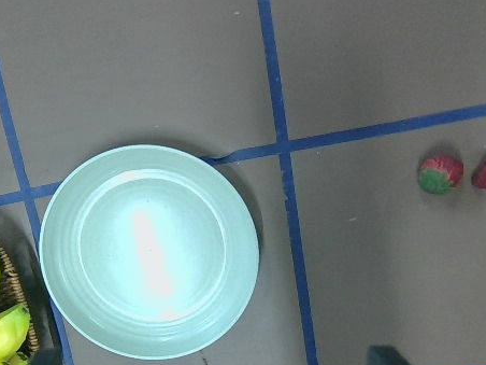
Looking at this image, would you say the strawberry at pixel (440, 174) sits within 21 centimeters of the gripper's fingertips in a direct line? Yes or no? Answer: No.
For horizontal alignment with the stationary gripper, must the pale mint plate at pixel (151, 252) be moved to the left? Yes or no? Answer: No.
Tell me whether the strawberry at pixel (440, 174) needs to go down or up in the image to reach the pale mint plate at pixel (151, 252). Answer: Down.
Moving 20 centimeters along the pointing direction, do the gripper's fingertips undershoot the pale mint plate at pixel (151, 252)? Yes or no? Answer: Yes.
